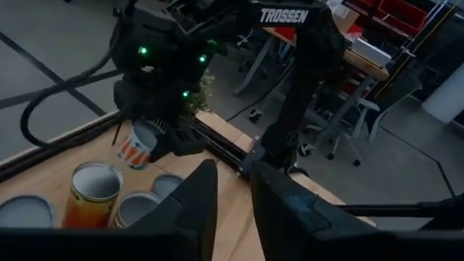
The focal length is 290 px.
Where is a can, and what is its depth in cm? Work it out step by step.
Location: (97, 178)
Edge pixels: (71, 192), (114, 202)
Apparent size = √((114 − 71)² + (202 − 192)²) = 44 px
True size ≈ 5.7 cm
Distance = focal length × true size / apparent size = 290 × 5.7 / 44 = 37.6 cm
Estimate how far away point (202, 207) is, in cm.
6.9
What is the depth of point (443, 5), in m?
4.194
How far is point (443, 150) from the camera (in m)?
4.538
